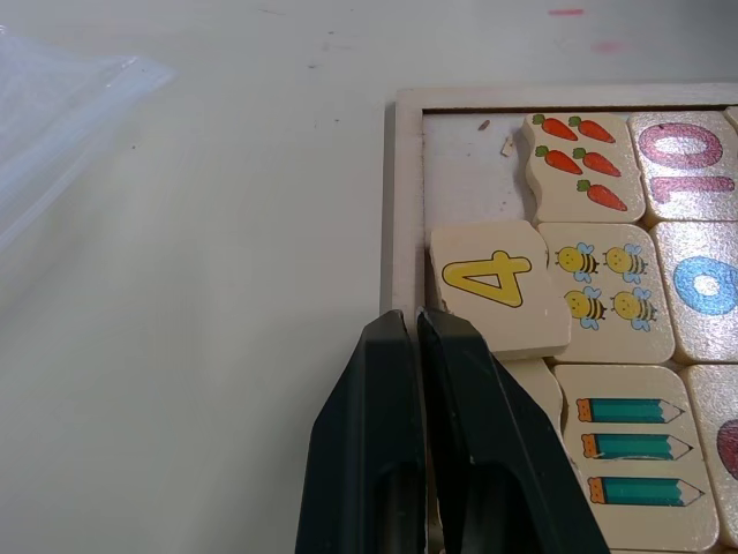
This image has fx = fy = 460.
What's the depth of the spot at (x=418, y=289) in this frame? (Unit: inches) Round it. 4in
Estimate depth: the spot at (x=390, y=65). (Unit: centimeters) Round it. 15cm
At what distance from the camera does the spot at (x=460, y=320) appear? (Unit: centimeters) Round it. 9cm
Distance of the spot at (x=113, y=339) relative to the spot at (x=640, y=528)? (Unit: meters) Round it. 0.13m
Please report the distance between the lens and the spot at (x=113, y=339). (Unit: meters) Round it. 0.12m
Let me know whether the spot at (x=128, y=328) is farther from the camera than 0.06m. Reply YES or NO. YES
